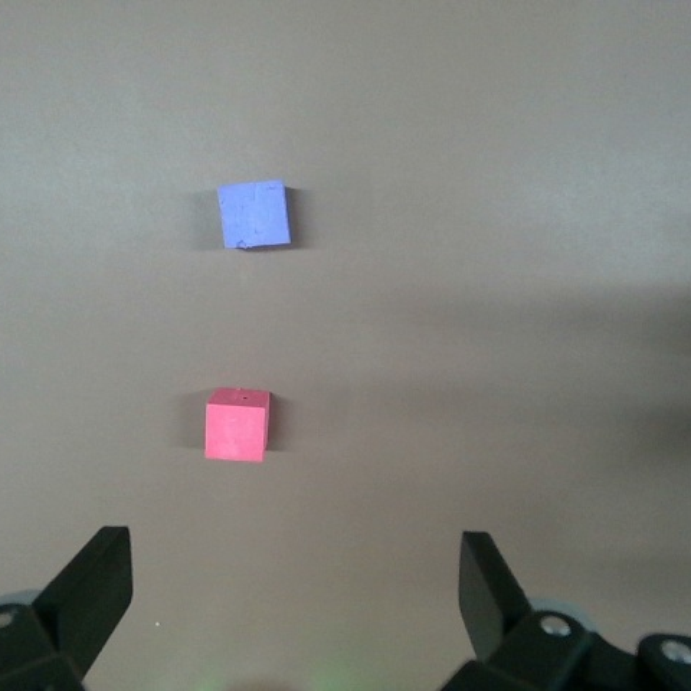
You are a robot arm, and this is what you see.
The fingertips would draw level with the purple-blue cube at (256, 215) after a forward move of thirty-eight centimetres.
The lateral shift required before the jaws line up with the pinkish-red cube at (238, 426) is eight centimetres to the left.
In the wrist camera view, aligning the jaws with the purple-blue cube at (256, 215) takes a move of six centimetres to the left and sixteen centimetres up.
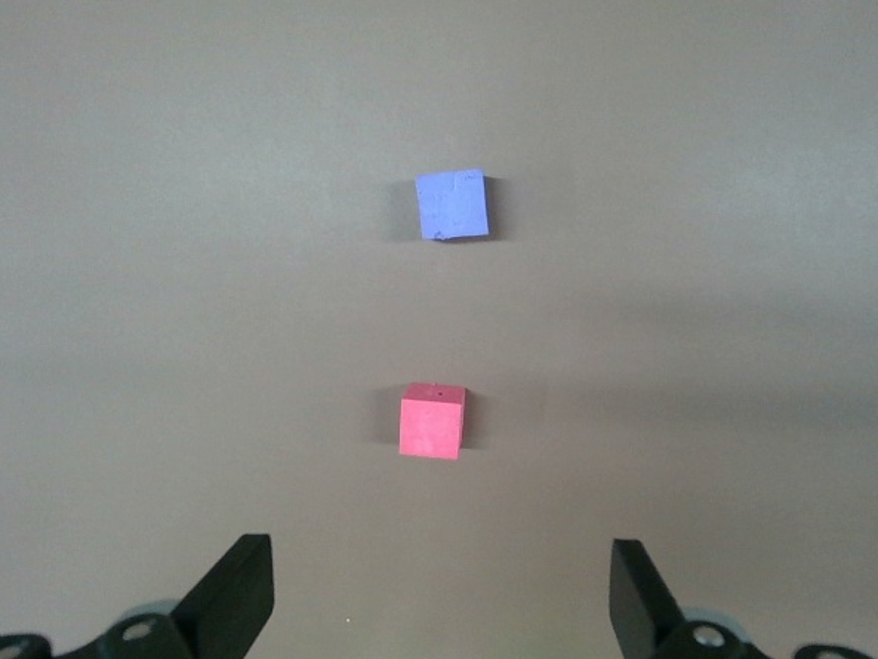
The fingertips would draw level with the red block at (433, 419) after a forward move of forty centimetres.
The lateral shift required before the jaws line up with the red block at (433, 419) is four centimetres to the left.
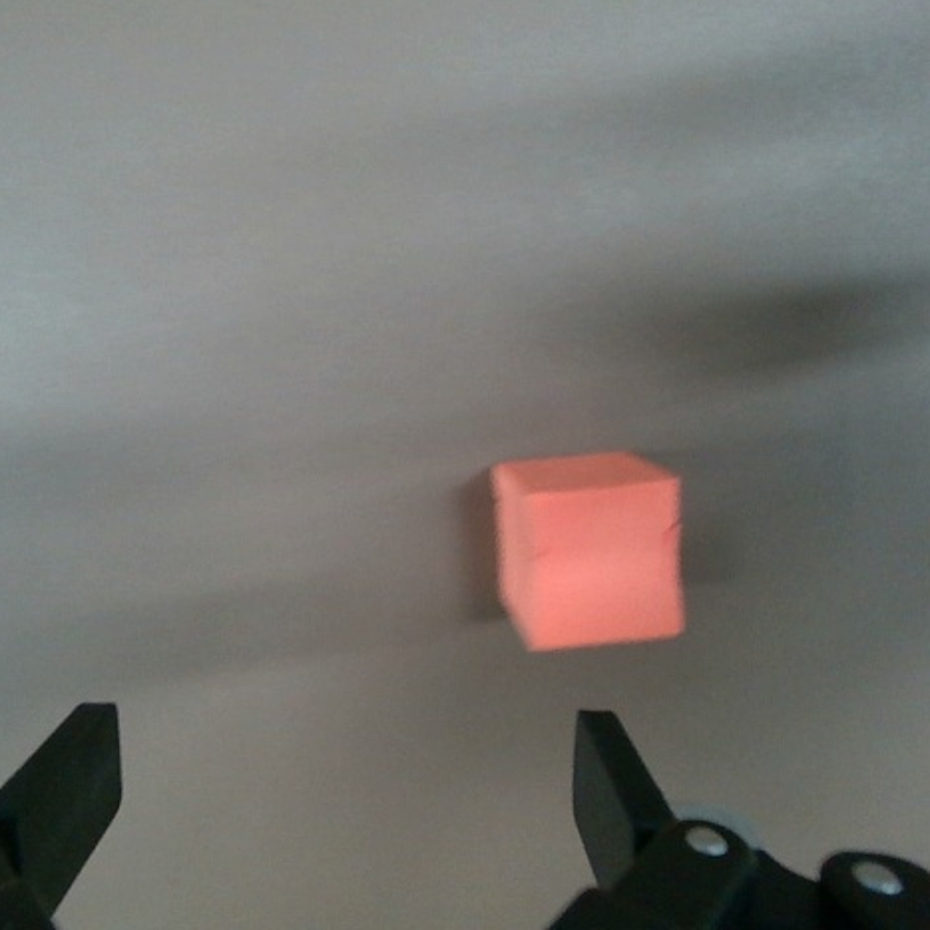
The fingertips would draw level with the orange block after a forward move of twelve centimetres.
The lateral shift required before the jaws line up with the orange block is eight centimetres to the right.
